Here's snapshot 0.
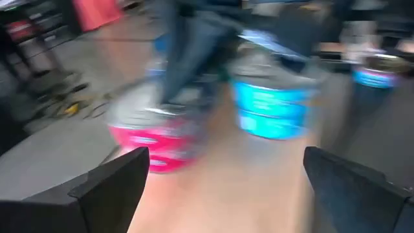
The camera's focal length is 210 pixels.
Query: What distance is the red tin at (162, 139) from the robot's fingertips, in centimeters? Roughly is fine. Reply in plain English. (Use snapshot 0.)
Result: Distance from the fingertips to the red tin at (162, 139): 9 centimeters.
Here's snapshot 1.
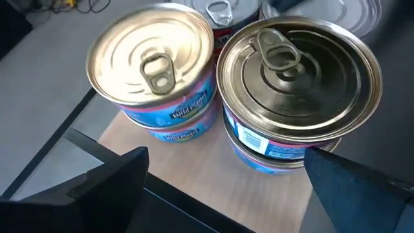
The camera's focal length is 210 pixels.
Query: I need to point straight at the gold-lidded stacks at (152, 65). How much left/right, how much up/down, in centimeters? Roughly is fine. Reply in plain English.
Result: To point right at the gold-lidded stacks at (152, 65), I need to shift 5 centimeters left and 4 centimeters up.
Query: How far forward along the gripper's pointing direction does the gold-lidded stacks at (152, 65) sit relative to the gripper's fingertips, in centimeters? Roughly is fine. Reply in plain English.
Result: Looking down the gripper's axis, the fingertips are behind the gold-lidded stacks at (152, 65) by 4 centimeters.
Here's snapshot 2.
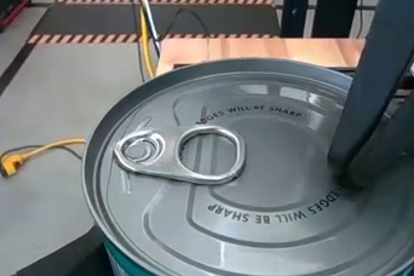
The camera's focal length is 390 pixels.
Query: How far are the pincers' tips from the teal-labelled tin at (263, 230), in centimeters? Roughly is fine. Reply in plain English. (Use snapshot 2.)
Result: The distance from the fingertips to the teal-labelled tin at (263, 230) is 4 centimeters.
